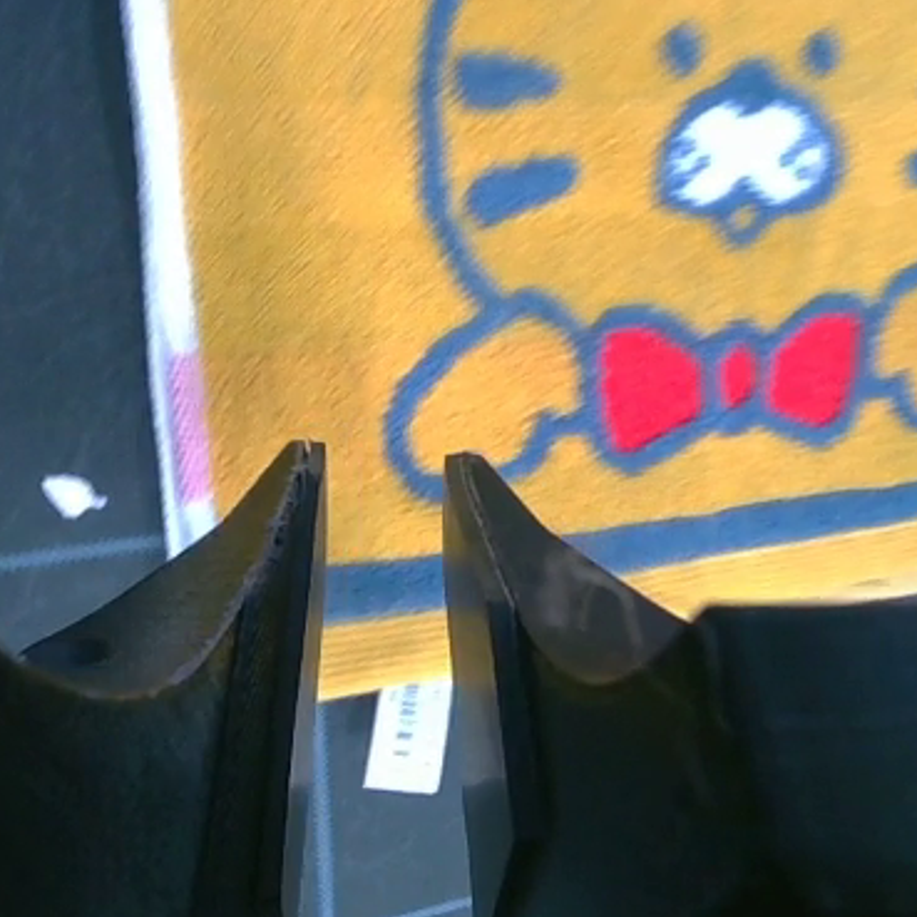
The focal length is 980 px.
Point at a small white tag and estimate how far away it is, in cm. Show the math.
Pixel: (416, 709)
Edges: (401, 791), (416, 685)
Span in pixels = √((416 − 401)² + (791 − 685)²) = 107 px
True span ≈ 2.3 cm
Distance = focal length × true span / span in pixels = 980 × 2.3 / 107 = 21.1 cm
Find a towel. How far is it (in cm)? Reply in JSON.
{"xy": [682, 135], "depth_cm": 20.1}
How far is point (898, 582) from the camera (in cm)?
25.4
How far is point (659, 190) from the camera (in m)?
0.202
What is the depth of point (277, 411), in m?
0.188
